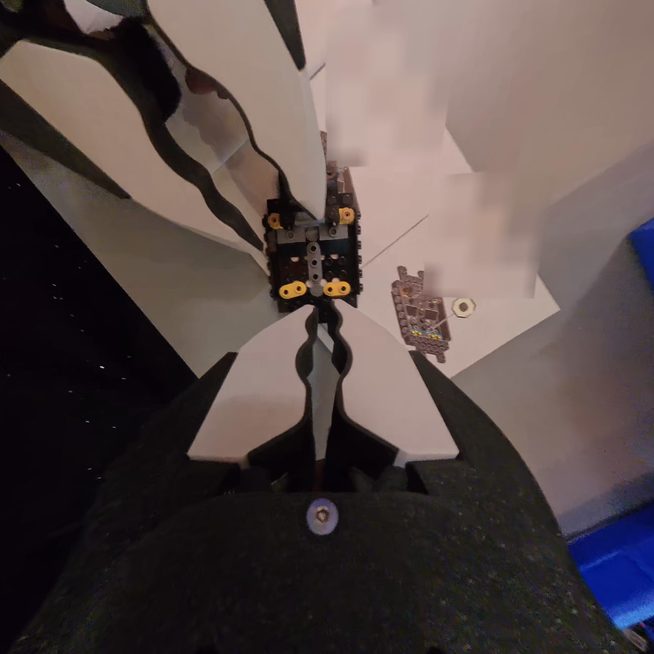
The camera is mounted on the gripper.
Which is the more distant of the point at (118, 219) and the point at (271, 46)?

point at (118, 219)

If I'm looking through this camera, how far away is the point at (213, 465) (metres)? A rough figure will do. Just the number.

0.06

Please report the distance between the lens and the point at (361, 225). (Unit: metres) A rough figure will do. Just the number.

0.16

